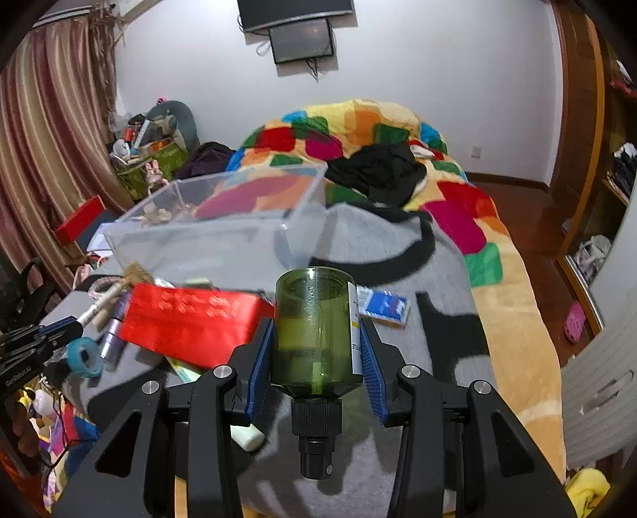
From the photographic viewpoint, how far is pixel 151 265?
0.797 feet

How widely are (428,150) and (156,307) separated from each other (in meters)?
0.889

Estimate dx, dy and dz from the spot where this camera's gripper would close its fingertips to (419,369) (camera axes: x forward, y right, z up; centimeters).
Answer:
(-5.4, 3.6, 0.0)

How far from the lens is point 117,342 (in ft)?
0.553

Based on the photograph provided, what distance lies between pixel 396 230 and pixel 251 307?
19.0 centimetres

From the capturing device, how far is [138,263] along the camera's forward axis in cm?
24.3

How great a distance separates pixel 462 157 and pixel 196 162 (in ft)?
6.049

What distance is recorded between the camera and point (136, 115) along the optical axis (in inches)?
54.84

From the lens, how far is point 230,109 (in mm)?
1514

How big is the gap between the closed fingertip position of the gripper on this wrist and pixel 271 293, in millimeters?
99

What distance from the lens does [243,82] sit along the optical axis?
1363 millimetres

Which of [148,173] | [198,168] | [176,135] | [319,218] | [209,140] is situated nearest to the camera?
[319,218]

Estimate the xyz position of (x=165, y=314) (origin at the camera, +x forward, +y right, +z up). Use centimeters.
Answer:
(16.1, -11.2, -3.8)

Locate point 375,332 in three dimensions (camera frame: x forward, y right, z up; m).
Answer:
(0.101, 0.027, -0.029)

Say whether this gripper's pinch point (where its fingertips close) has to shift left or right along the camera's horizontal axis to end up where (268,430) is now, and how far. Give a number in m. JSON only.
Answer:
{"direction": "left", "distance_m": 0.028}

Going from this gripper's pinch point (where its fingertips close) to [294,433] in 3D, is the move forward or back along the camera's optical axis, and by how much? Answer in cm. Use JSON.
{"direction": "back", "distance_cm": 4.7}

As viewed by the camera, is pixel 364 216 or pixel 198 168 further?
pixel 198 168

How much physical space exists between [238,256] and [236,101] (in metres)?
1.814

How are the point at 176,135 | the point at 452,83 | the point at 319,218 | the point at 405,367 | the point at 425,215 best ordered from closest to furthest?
the point at 405,367
the point at 319,218
the point at 425,215
the point at 452,83
the point at 176,135

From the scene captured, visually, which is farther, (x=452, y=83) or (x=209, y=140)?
(x=209, y=140)

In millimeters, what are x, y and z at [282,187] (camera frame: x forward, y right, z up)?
(318, -41, 104)

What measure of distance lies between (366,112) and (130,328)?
0.934m

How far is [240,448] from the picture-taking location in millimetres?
112

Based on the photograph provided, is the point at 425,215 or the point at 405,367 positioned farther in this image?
the point at 425,215

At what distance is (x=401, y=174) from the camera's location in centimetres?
64.4

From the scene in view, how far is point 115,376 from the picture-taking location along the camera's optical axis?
0.492 ft

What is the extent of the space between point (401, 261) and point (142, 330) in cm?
24.3
